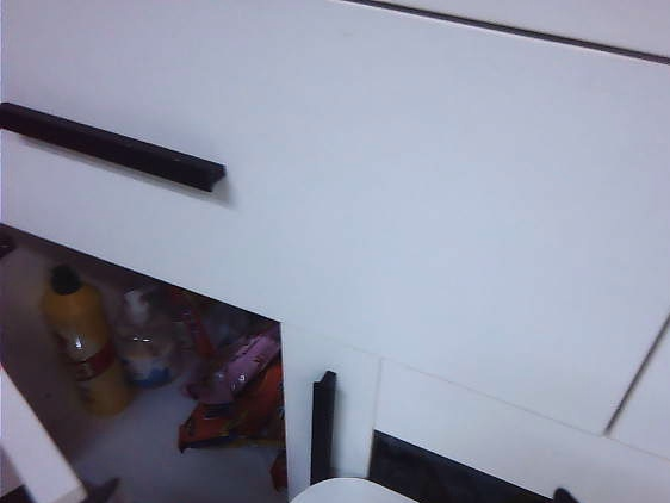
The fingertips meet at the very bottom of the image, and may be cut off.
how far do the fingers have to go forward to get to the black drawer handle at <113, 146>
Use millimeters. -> roughly 212 millimeters
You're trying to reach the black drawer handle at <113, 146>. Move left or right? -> left
